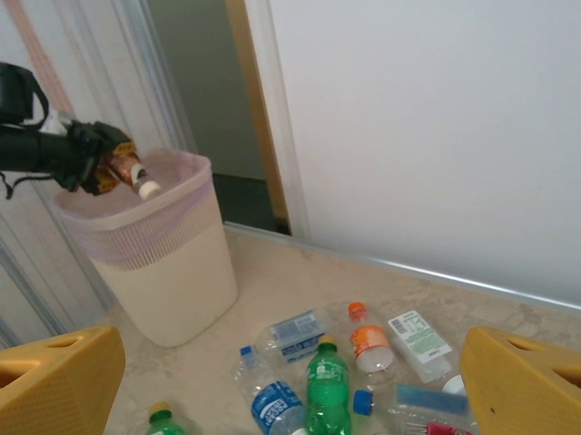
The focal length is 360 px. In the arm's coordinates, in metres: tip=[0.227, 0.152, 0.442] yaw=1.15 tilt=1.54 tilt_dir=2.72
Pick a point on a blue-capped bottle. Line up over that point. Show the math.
Blue-capped bottle: at (277, 410)
Where the gripper would land: below the image
Offset right in the image: about -0.084 m
Offset up in the image: about 0.222 m
Image right, in the arm's axes = (cos(yaw), sin(yaw)) = (cos(1.15), sin(1.15)) = (0.408, 0.913)
Image up, in the arm's axes = (-sin(yaw), cos(yaw)) = (-0.913, 0.408)
Move = offset right * image right + offset up * image up = -0.084 * (0.408, 0.913) + 0.222 * (-0.913, 0.408) = (-0.237, 0.014) m
Goal = tip + move = (0.227, 0.152) + (-0.237, 0.014) = (-0.010, 0.166) m
Length of the move = sqrt((-0.237)^2 + 0.014^2) = 0.237 m
Lined up already (within 0.02 m)? 0.237 >= 0.02, so no
